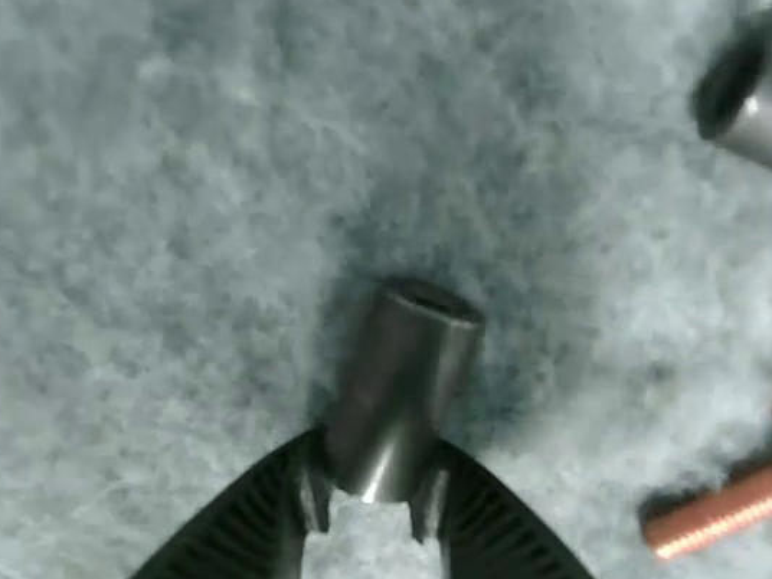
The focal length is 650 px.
Query: The length of the short dark grey metal sleeve at column 419, row 331 is what?
[A] 1.9 centimeters [B] 3.6 centimeters
Result: B
Query: To pick up the short dark grey metal sleeve at column 419, row 331, how wide is it across?
Result: 1.7 centimeters
Query: Estimate the camera's range to the short dark grey metal sleeve at column 419, row 331.
[A] 2.0 centimeters [B] 9.5 centimeters [C] 4.4 centimeters [D] 0.9 centimeters
Result: B
